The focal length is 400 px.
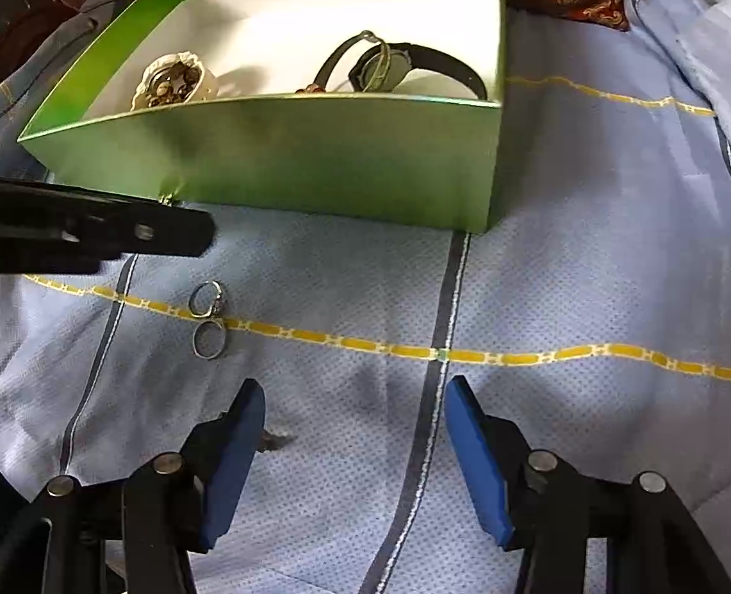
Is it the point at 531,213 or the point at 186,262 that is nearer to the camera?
the point at 531,213

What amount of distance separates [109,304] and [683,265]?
0.932 feet

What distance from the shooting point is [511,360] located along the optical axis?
0.14m

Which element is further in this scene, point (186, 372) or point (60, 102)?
point (60, 102)

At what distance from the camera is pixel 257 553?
0.401 ft

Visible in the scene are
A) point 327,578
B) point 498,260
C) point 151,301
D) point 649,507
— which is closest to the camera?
point 649,507

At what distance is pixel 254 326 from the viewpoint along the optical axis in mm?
165

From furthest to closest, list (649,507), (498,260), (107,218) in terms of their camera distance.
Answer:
(498,260) → (107,218) → (649,507)

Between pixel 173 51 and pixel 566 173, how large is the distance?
0.33 metres

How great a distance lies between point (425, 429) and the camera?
13.5 centimetres

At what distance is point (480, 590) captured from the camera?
0.10 meters

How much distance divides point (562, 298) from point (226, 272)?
0.484 feet

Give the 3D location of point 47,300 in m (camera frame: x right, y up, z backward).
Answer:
(-0.205, -0.004, -0.194)

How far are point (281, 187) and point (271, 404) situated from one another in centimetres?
9.2

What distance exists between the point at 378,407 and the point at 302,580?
73mm

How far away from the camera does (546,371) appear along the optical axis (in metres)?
0.13

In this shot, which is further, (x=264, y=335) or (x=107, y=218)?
(x=264, y=335)

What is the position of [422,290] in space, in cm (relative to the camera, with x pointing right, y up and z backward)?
(2.3, 0.3, -15.7)

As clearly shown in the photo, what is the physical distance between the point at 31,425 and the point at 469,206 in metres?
0.26

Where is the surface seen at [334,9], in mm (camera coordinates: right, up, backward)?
(-23, 223, -247)

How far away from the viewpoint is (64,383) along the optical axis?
166mm

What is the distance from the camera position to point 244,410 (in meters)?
0.10

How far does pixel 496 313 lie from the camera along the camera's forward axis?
145mm
